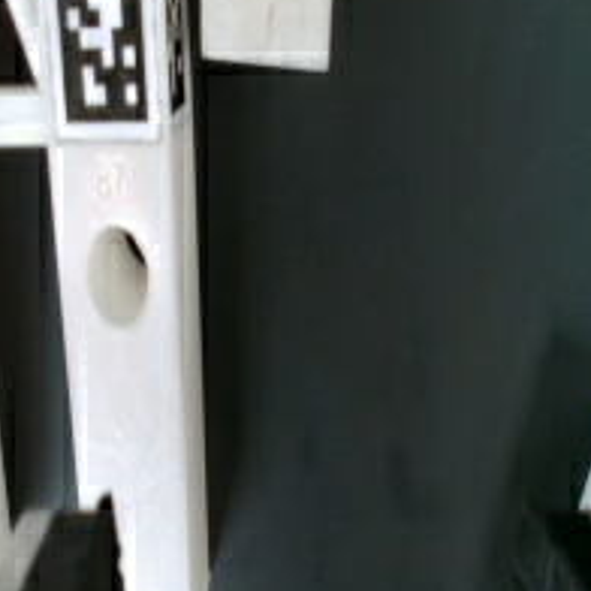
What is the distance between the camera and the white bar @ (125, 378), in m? 0.129 meters
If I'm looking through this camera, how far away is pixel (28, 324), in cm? 15.6 centimeters
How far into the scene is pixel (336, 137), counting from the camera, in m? 0.148 meters
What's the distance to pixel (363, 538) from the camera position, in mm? 175 millimeters
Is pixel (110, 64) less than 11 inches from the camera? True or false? true
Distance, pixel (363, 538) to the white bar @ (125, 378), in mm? 93 millimeters
